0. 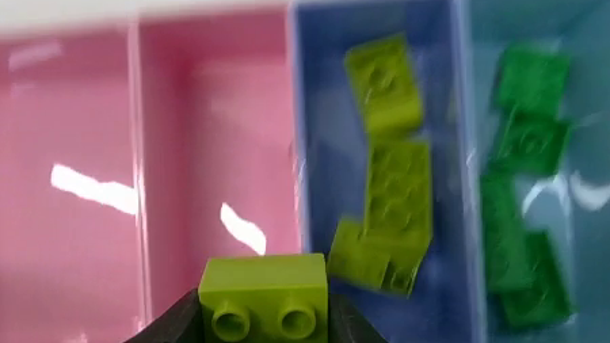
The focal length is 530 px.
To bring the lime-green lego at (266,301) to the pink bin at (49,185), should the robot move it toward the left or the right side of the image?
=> left
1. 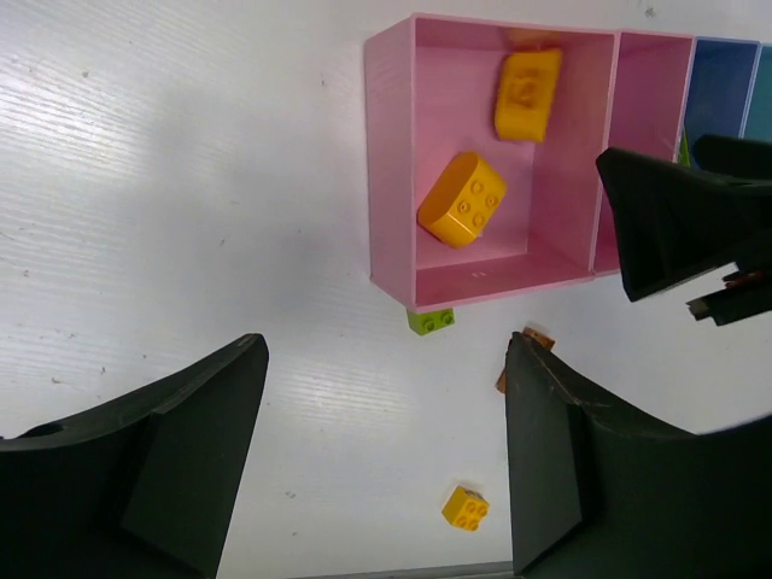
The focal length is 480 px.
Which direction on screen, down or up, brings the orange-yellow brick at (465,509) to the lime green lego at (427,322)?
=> up
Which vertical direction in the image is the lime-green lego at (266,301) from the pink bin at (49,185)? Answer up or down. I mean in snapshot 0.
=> down
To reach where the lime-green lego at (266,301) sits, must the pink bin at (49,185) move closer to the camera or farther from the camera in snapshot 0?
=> closer
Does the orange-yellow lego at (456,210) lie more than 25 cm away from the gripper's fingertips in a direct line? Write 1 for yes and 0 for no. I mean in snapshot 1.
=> 0
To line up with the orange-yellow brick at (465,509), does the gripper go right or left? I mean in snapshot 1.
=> right
